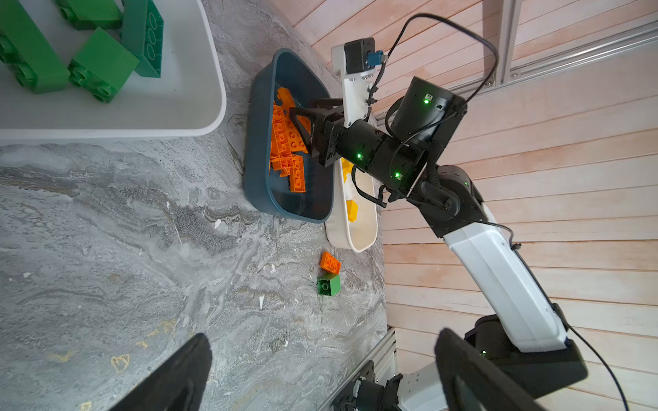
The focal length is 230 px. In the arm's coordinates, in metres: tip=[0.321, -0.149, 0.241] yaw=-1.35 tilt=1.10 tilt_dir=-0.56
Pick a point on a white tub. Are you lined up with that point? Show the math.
White tub: pixel (343, 232)
Going straight down, the gripper lands at: (126, 301)
Gap right in the image ≈ 0.331 m
Gap up in the image ≈ 0.095 m
Image right, in the arm's axes = (cos(yaw), sin(yaw)) = (cos(-1.35), sin(-1.35)) = (0.219, -0.976)
Image up, in the arm's axes = (-sin(yaw), cos(yaw)) = (0.976, 0.219)
Move = gap right · image right + gap up · image up = 0.331 · (0.219, -0.976) + 0.095 · (0.976, 0.219) = (0.165, -0.302) m
Target = tip + move = (0.321, -0.149) + (0.165, -0.302) = (0.486, -0.451) m
Length of the move = √(0.165² + (-0.302)²) = 0.344 m
Lined up (within 0.02 m)? 0.344 ≥ 0.02, so no
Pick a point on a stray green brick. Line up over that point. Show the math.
Stray green brick: pixel (101, 66)
Going straight down, the gripper lands at: (126, 301)
Gap right in the image ≈ -0.056 m
Gap up in the image ≈ 0.186 m
Image right, in the arm's axes = (cos(yaw), sin(yaw)) = (cos(-1.35), sin(-1.35)) = (0.219, -0.976)
Image up, in the arm's axes = (-sin(yaw), cos(yaw)) = (0.976, 0.219)
Move = gap right · image right + gap up · image up = -0.056 · (0.219, -0.976) + 0.186 · (0.976, 0.219) = (0.169, 0.095) m
Target = tip + move = (0.321, -0.149) + (0.169, 0.095) = (0.490, -0.054) m
Length of the move = √(0.169² + 0.095²) = 0.194 m
Lined up before the move (within 0.02 m)? 0.194 ≥ 0.02, so no
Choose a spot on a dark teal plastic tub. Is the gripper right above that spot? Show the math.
Dark teal plastic tub: pixel (286, 73)
Going straight down, the gripper lands at: (126, 301)
Gap right in the image ≈ 0.157 m
Gap up in the image ≈ 0.331 m
Image right, in the arm's axes = (cos(yaw), sin(yaw)) = (cos(-1.35), sin(-1.35)) = (0.219, -0.976)
Image up, in the arm's axes = (-sin(yaw), cos(yaw)) = (0.976, 0.219)
Move = gap right · image right + gap up · image up = 0.157 · (0.219, -0.976) + 0.331 · (0.976, 0.219) = (0.357, -0.081) m
Target = tip + move = (0.321, -0.149) + (0.357, -0.081) = (0.678, -0.230) m
Length of the move = √(0.357² + (-0.081)²) = 0.366 m
Lined up (within 0.02 m)? 0.366 ≥ 0.02, so no
